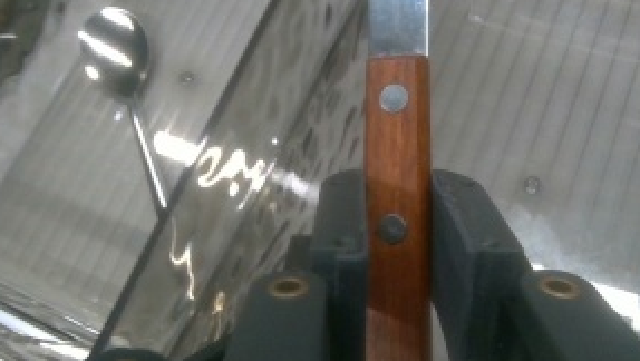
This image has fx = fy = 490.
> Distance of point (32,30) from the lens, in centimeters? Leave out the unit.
29.0
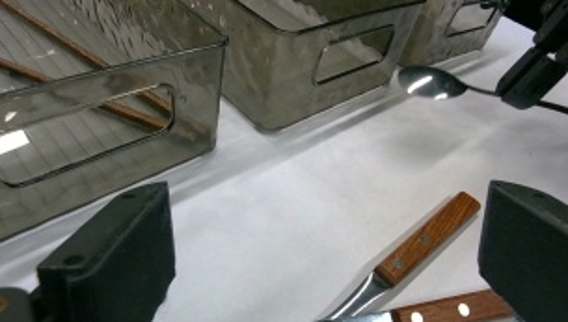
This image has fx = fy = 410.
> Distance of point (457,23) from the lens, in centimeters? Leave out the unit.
37.3
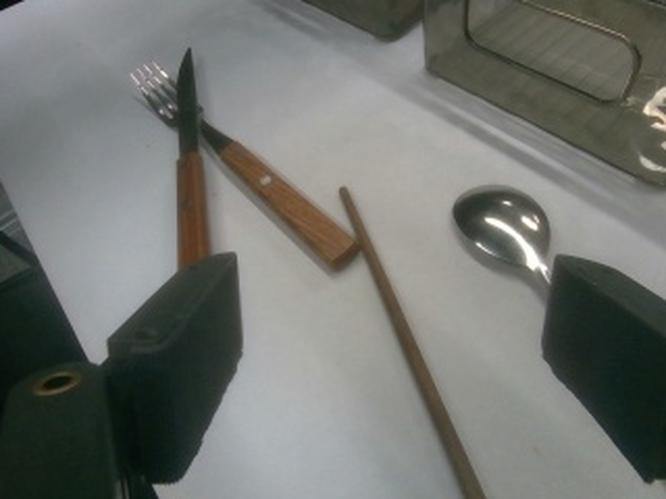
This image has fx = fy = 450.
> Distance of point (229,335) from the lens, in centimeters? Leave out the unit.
9.1
